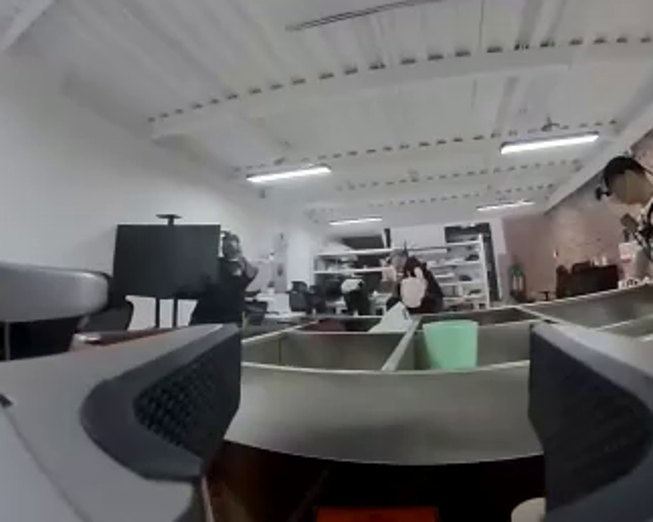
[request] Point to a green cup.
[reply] (449,344)
